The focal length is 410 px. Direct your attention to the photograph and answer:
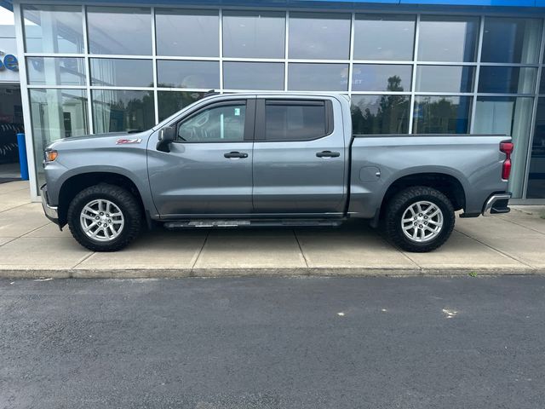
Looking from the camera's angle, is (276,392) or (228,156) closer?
(276,392)

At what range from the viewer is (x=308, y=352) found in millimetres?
3209

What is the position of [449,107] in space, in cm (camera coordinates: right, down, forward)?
(404, -221, 932)

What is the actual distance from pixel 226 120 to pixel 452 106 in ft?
20.4

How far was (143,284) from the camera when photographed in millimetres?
4641

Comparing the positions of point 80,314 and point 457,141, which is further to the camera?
point 457,141

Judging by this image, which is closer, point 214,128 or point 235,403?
point 235,403

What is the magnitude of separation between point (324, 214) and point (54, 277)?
344 centimetres

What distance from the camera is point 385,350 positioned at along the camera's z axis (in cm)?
324

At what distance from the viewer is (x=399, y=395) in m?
2.68

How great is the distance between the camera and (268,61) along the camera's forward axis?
29.8 ft

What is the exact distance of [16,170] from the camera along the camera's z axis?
646 inches

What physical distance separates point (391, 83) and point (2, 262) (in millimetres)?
8129

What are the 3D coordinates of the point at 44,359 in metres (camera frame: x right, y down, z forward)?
(-1.73, 1.17, 3.10)

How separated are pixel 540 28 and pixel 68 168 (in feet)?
32.6

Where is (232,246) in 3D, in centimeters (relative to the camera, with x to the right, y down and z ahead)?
(-57, 60, 584)

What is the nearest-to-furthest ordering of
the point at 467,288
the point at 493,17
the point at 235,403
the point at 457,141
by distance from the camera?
the point at 235,403 → the point at 467,288 → the point at 457,141 → the point at 493,17

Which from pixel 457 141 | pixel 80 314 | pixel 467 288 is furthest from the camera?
pixel 457 141

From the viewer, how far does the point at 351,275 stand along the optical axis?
495 cm

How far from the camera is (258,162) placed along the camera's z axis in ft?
17.3

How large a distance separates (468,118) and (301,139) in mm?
5840

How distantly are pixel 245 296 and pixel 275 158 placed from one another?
1861 millimetres

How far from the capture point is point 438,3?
8.20 meters
